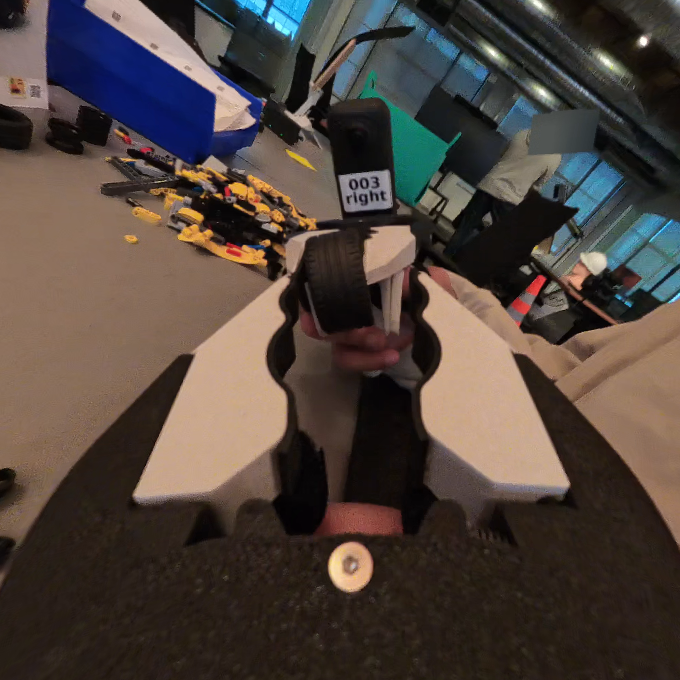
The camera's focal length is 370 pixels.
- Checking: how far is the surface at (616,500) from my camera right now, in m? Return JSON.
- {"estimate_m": 0.062}
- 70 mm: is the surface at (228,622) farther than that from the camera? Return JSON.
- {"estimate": false}
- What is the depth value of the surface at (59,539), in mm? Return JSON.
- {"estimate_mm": 61}
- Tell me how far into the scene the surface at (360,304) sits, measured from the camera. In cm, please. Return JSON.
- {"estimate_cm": 14.5}
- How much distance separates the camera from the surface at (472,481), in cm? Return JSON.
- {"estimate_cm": 6.6}
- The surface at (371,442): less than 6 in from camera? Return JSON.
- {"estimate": false}
